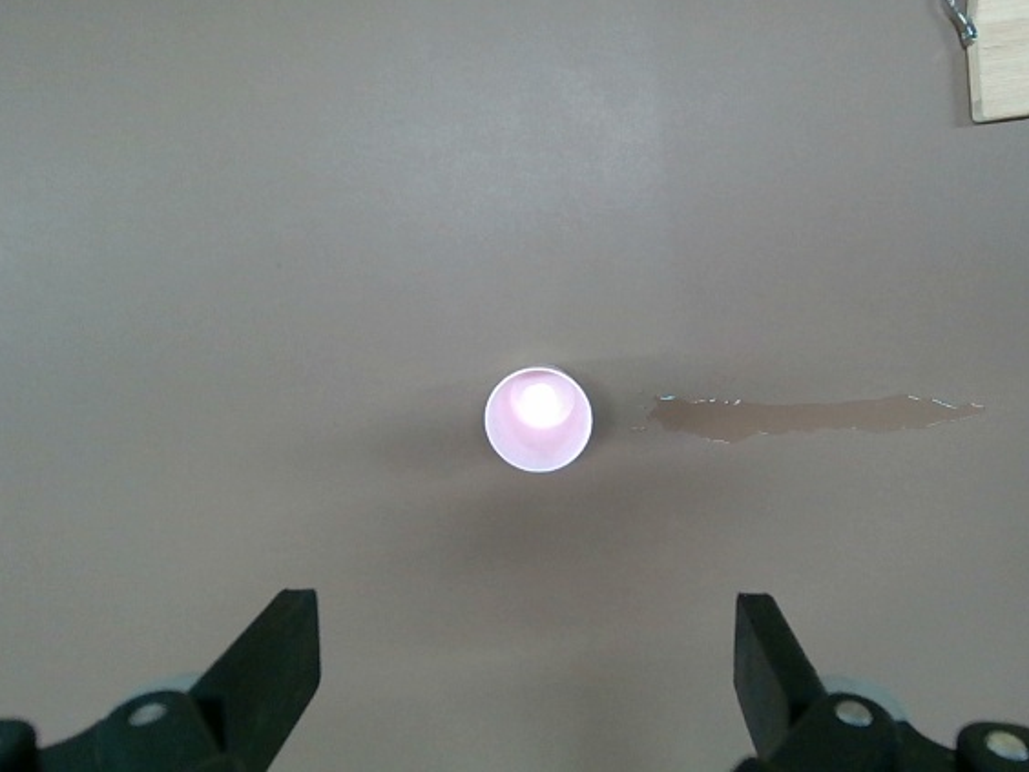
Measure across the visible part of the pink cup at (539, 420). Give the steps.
Real size ≈ 8.7 cm
Opposite edges: (539, 367), (539, 471)
Size in pixels = 471 - 367 = 104 px
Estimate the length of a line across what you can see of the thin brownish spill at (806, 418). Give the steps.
Real size ≈ 26.5 cm
Opposite edges: (657, 420), (967, 417)
Size in pixels = sqrt((967 - 657)^2 + (420 - 417)^2) = 310 px
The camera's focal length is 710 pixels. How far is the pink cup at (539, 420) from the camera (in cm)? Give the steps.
Depth = focal length * real size / size in pixels = 710 * 8.7 / 104 = 59.4 cm
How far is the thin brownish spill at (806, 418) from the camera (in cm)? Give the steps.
Depth = focal length * real size / size in pixels = 710 * 26.5 / 310 = 60.7 cm
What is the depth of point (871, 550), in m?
0.611
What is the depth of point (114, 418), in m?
0.582
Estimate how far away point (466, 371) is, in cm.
58.4
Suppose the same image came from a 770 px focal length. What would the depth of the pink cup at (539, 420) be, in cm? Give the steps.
Depth = focal length * real size / size in pixels = 770 * 8.7 / 104 = 64.4 cm
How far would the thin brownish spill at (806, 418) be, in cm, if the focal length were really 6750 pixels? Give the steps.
Depth = focal length * real size / size in pixels = 6750 * 26.5 / 310 = 577.0 cm
